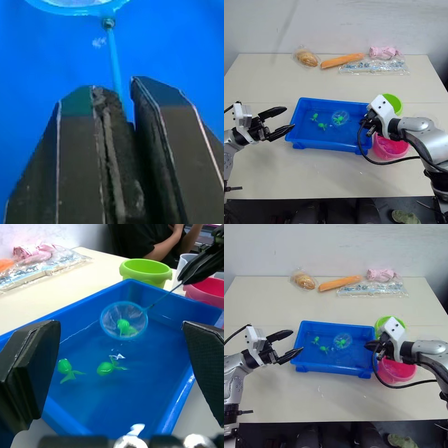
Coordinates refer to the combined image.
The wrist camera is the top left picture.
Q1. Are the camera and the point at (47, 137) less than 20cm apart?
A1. Yep.

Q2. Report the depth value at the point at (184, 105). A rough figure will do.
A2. From the viewpoint of this photo, the point at (184, 105) is 7cm away.

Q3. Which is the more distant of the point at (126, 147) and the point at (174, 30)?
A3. Comparing the point at (126, 147) with the point at (174, 30), the object at greater depth is the point at (174, 30).

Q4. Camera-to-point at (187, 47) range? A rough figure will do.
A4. The point at (187, 47) appears at a camera distance of 20cm.

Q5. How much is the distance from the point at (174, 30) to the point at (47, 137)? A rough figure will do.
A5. Going straight from the point at (174, 30) to the point at (47, 137) covers 14cm.

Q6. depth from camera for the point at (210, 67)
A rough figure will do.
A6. In camera coordinates, the point at (210, 67) has a depth of 20cm.

